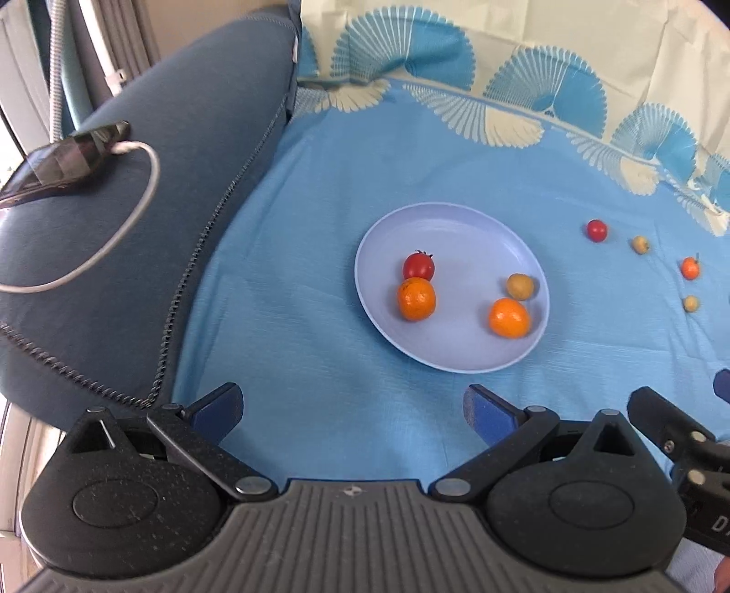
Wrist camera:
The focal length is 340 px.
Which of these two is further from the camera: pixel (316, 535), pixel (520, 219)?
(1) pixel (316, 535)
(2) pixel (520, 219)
(2) pixel (520, 219)
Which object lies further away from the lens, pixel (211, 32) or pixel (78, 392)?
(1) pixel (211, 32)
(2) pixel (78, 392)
(1) pixel (211, 32)
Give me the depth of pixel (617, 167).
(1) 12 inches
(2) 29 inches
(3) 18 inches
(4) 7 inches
(3) 18 inches
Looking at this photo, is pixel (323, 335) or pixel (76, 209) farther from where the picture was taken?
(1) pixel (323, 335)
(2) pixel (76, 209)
(1) pixel (323, 335)
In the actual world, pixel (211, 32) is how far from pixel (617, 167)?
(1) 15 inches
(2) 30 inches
(2) 30 inches
